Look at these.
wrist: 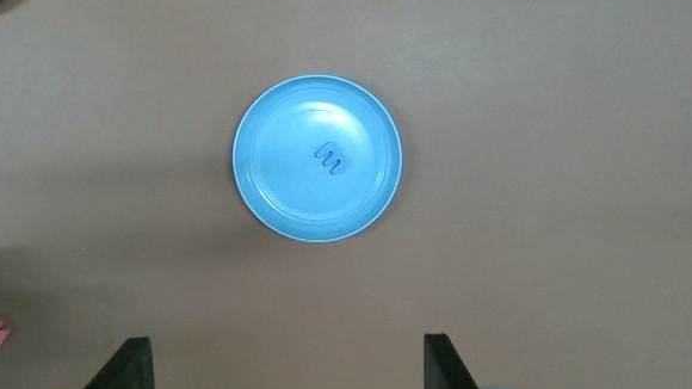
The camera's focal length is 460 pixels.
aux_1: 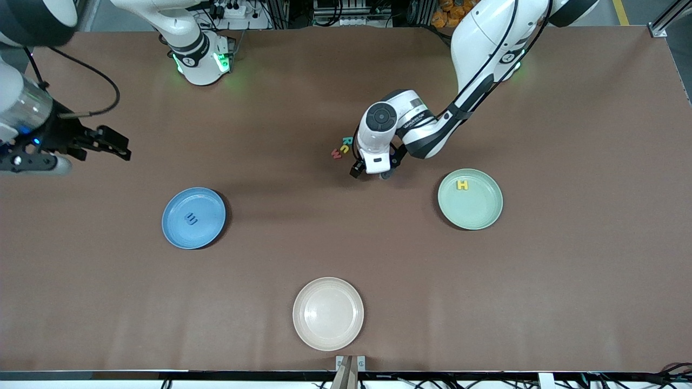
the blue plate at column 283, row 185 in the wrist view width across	0.199 metres
